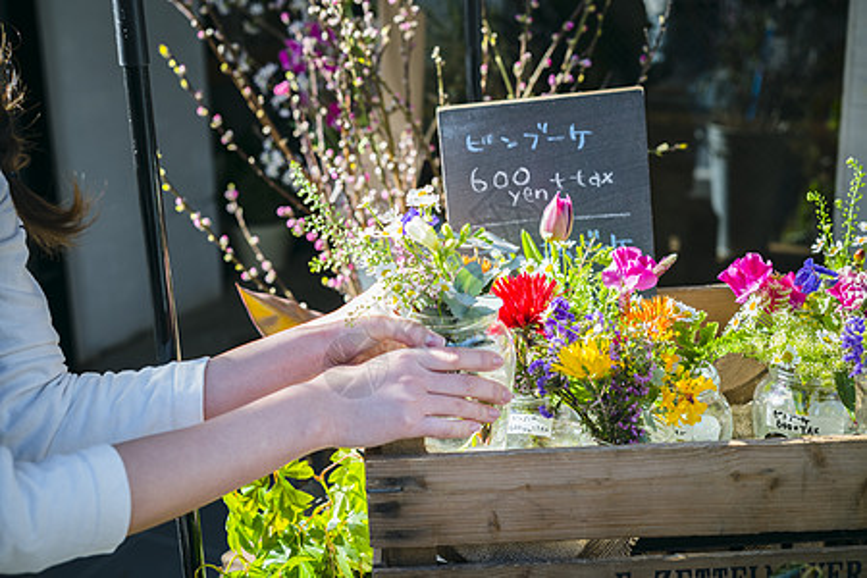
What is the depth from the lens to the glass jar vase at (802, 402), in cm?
115.6
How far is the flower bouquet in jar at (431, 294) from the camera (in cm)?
110.4
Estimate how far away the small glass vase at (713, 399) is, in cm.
117.9
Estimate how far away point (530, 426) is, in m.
1.16
